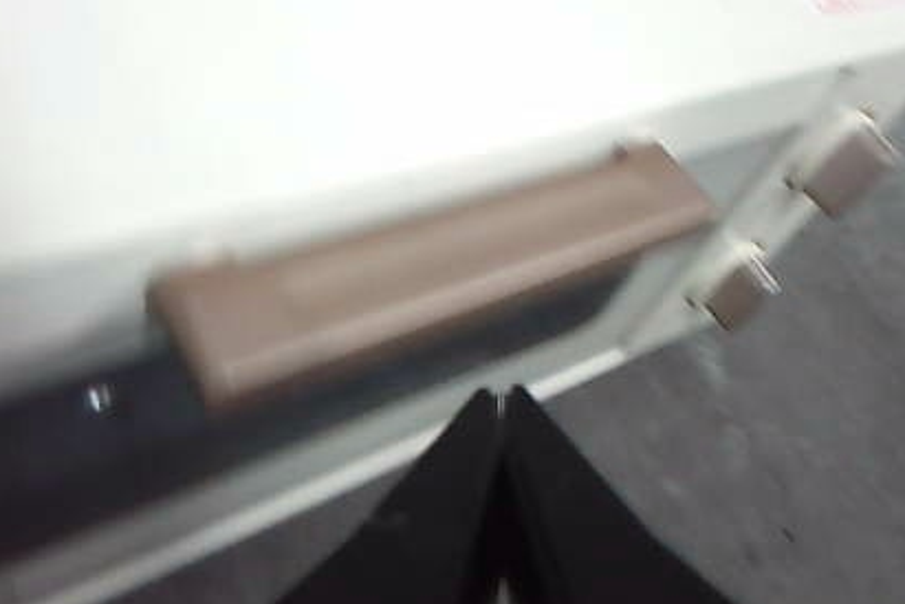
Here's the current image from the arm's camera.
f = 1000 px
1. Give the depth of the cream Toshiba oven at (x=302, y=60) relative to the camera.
Somewhere near 21.6 cm.
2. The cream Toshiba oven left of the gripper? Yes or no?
yes
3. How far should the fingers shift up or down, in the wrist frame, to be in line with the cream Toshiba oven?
Moving 1.8 cm up aligns it.
